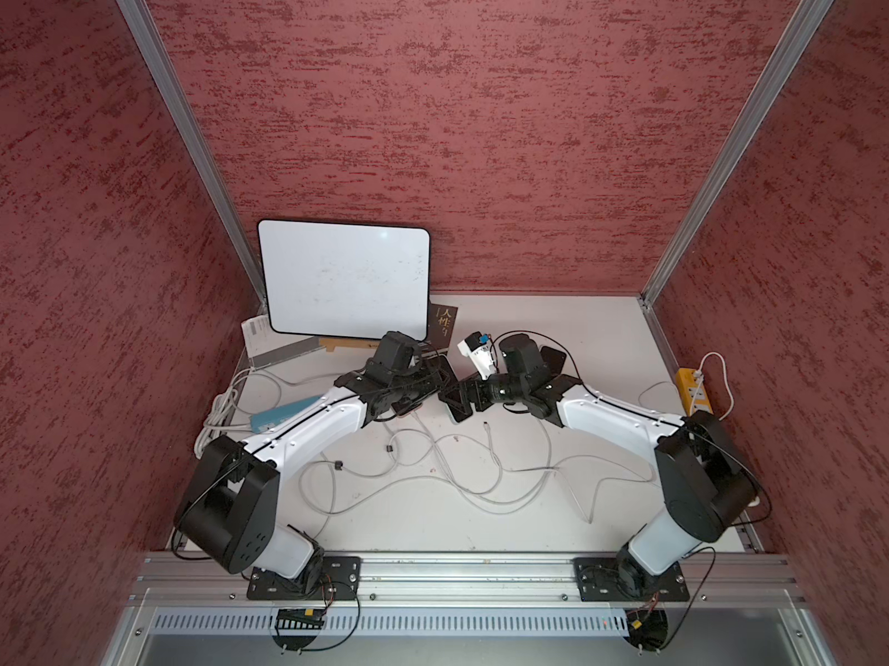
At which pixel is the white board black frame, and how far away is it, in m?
(321, 278), 1.007 m
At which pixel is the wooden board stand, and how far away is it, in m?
(330, 344), 1.088 m
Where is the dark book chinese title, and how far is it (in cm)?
(442, 317), 116.0 cm
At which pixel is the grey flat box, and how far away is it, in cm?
(266, 349), 108.6 cm
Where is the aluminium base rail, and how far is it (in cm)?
(513, 583), 76.5 cm
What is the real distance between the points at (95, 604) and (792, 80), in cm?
156.5
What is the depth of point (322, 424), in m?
0.535
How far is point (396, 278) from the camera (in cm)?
98.9
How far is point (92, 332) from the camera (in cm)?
64.9
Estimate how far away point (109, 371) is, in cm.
68.3
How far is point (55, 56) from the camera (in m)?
0.586
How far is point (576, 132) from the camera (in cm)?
89.3
